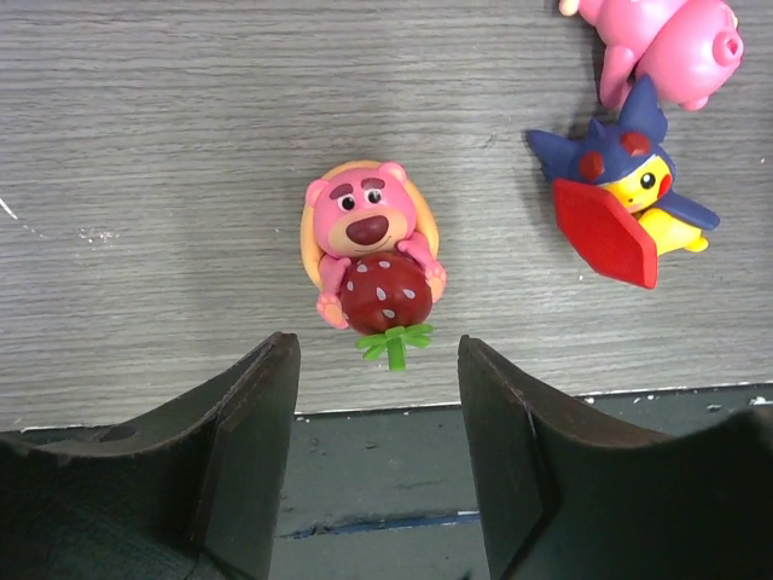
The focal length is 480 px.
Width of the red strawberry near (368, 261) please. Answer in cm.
2.8 cm

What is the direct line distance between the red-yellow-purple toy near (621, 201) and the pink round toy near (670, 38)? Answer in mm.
56 mm

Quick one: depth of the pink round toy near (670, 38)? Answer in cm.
16.1 cm

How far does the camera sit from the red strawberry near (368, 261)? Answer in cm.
15.6 cm

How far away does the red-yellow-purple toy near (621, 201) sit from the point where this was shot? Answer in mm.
170 mm

